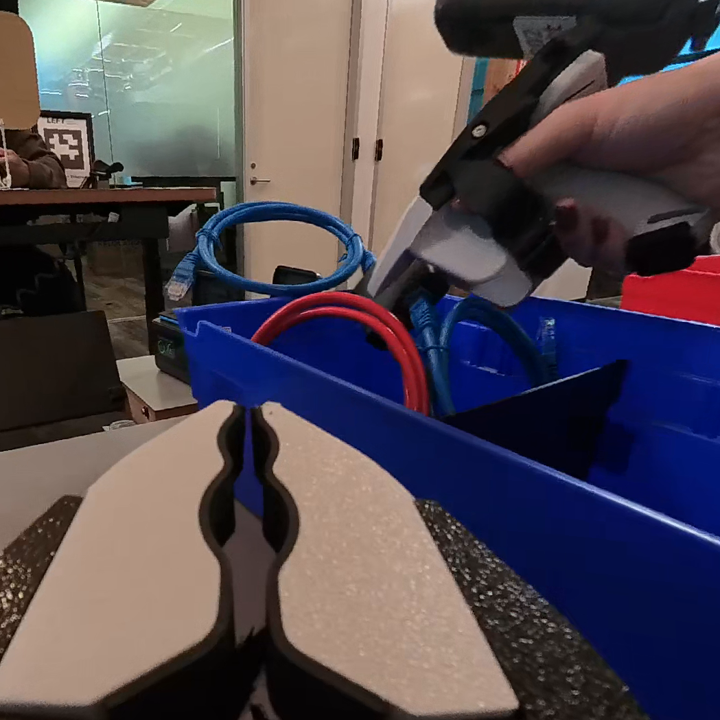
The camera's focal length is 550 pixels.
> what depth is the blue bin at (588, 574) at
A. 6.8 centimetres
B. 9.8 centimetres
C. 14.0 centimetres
C
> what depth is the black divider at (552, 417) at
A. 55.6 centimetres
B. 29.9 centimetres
B
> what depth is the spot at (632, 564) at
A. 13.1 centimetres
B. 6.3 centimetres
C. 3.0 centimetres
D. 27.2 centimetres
A
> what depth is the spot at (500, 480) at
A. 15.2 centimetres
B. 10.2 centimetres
A
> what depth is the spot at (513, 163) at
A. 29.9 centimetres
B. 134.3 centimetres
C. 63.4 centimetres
A
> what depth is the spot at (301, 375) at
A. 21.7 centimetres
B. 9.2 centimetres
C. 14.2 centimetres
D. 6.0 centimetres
A
